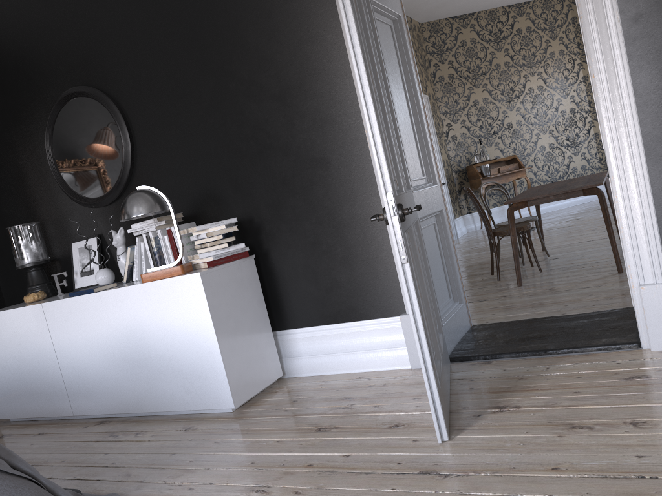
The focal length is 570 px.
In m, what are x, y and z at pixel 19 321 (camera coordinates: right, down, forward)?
(-2.28, 0.45, 4.18)

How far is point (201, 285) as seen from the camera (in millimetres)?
3342

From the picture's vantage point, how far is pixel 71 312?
3904mm

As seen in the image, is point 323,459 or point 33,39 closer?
point 323,459

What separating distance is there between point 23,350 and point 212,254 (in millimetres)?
1780

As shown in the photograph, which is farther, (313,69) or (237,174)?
(237,174)

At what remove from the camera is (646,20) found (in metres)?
2.68

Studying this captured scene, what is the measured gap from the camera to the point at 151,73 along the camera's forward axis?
404cm

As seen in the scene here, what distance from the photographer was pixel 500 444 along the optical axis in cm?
230

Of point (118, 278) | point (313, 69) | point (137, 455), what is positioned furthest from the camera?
point (118, 278)

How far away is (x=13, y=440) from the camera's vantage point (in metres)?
4.02

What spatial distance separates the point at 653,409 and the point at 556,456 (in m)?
0.51

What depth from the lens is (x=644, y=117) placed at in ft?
9.05

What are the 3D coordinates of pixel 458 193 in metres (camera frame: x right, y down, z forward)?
(2.38, -1.23, 10.68)

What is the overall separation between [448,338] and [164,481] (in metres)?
1.86

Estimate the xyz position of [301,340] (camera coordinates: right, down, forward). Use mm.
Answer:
(-199, 544, 3869)

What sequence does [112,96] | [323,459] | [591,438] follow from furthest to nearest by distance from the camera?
[112,96] → [323,459] → [591,438]

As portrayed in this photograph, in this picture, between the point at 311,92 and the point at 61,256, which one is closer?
the point at 311,92

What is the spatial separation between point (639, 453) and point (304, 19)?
9.33ft

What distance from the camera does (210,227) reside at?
3.61 metres

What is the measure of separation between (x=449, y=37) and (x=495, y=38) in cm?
88

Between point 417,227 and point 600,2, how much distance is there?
141cm

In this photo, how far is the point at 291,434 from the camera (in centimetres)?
292
